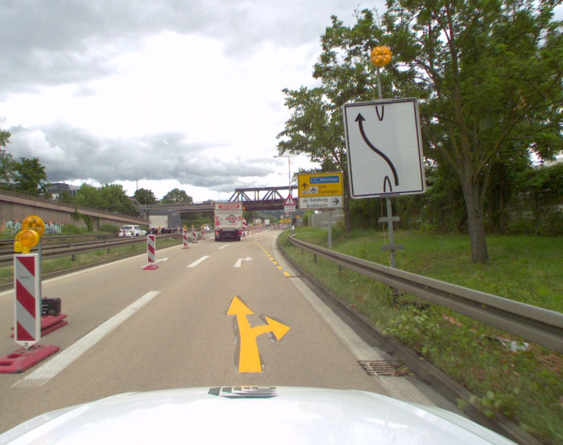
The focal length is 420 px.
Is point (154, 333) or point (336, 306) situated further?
point (336, 306)

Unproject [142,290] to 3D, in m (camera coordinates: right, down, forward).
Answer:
(-3.53, 1.67, 10.06)

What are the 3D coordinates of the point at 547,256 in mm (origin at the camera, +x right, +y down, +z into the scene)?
(6389, 822, 10952)

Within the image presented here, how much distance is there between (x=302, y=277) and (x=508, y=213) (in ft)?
35.6

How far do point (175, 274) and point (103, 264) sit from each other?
5196mm

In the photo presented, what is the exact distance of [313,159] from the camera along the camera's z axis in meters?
28.1

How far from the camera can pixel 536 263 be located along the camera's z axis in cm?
1009

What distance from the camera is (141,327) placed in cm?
629

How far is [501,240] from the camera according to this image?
49.6 ft

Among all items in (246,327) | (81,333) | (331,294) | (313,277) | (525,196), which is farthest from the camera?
(525,196)

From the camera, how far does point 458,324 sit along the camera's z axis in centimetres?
511

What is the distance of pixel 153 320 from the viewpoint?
6715 millimetres

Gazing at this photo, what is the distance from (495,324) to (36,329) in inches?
198

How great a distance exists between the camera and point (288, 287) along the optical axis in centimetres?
1053

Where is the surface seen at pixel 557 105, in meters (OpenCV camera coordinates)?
(6.02, -2.56, 10.02)

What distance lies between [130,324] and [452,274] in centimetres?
769

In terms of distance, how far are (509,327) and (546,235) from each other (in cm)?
1359

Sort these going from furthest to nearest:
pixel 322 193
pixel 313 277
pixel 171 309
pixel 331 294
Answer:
pixel 322 193, pixel 313 277, pixel 331 294, pixel 171 309

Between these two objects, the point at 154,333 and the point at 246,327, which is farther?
the point at 246,327

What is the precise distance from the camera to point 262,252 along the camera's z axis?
2320 cm

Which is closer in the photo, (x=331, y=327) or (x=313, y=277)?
(x=331, y=327)

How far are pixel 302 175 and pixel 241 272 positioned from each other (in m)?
11.4

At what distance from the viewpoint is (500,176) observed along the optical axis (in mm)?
18410
